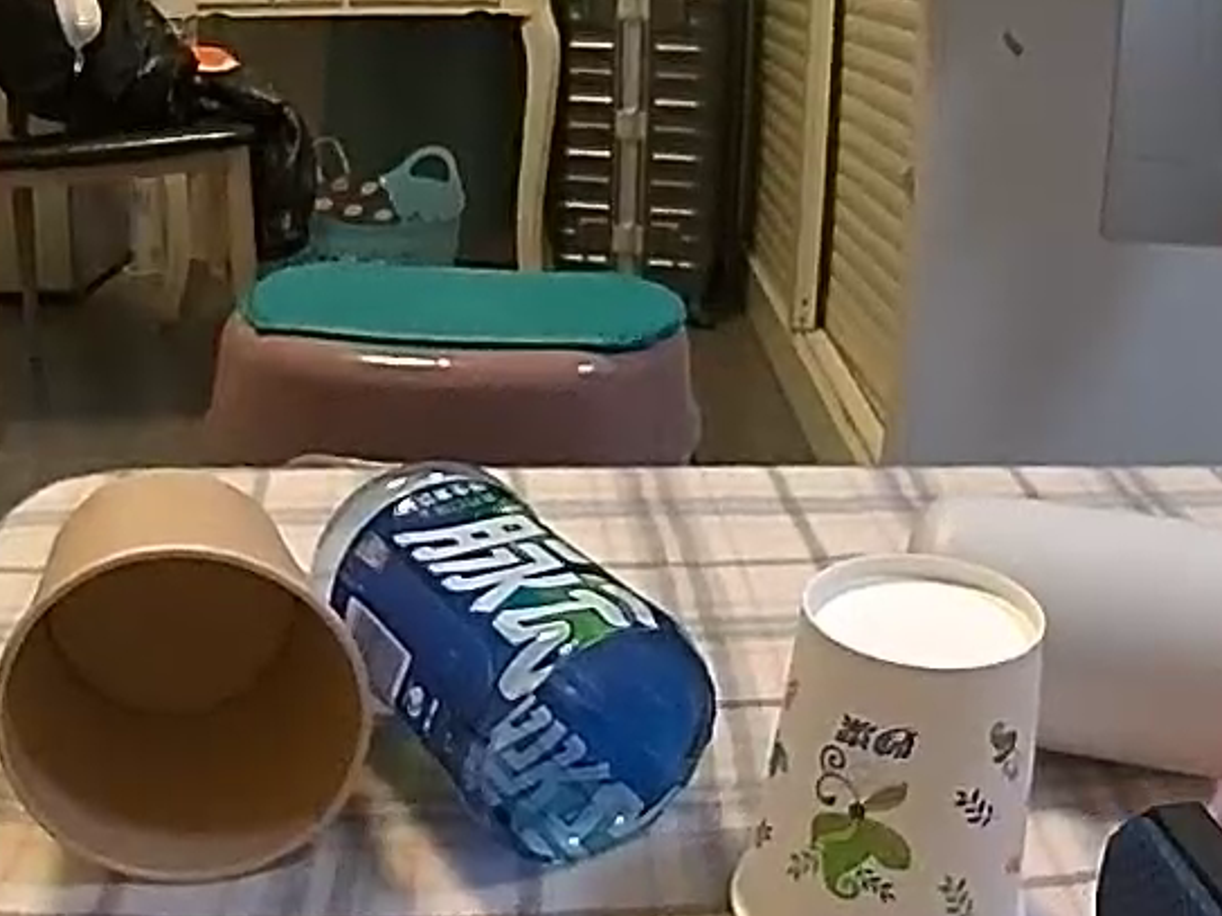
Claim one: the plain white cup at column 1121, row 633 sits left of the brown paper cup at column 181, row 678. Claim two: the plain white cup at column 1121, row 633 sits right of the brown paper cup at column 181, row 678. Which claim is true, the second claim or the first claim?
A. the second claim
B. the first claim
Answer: A
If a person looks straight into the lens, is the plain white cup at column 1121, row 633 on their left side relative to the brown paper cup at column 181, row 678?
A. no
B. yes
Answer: B
